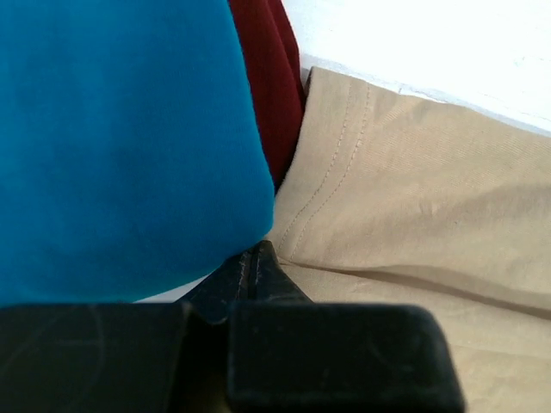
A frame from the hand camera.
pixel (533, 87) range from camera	14.0 cm.
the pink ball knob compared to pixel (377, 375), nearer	Pink ball knob not found.
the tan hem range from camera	14.3 cm.
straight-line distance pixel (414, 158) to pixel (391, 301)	6.4 cm.
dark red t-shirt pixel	(271, 78)
